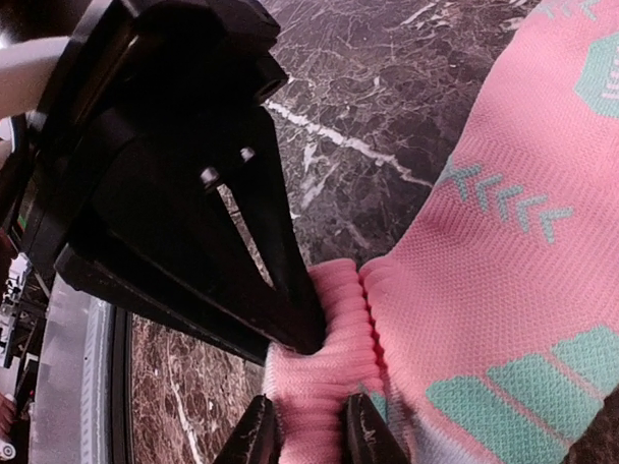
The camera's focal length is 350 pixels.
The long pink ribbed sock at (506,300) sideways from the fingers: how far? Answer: Just about 5.2 cm to the right.
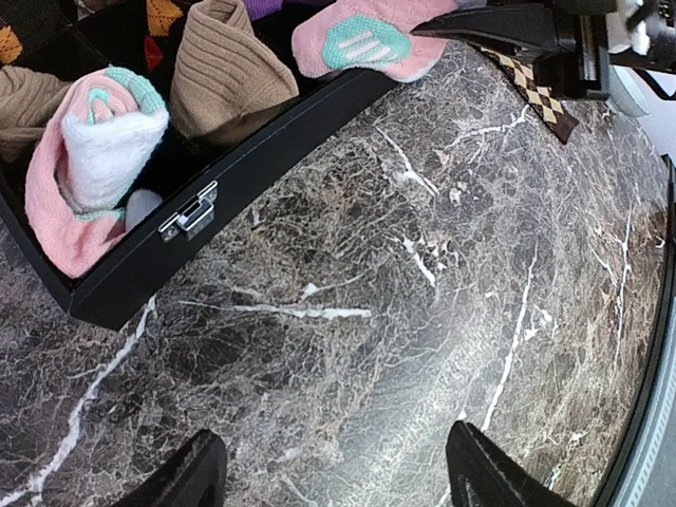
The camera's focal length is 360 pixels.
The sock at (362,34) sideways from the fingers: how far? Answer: Just about 1.4 cm to the right.
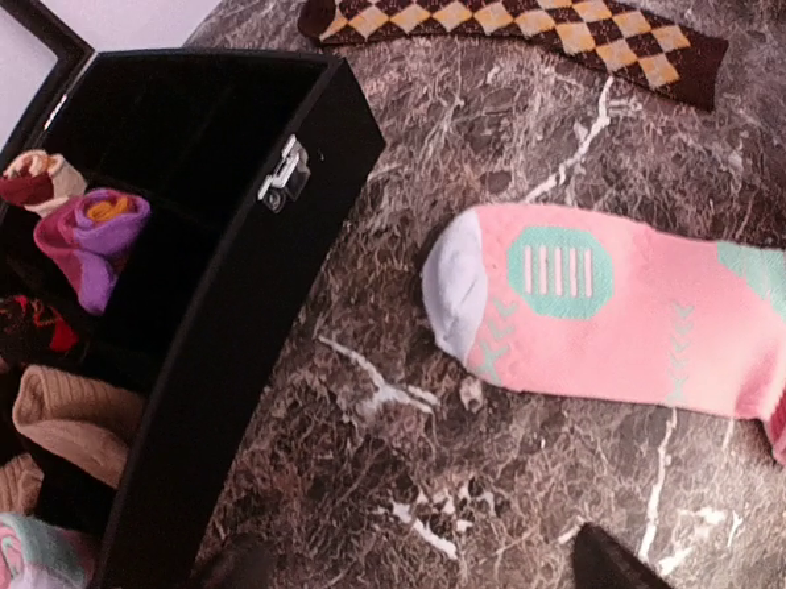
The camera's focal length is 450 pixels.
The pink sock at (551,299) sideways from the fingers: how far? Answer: Just about 6.1 cm to the right.
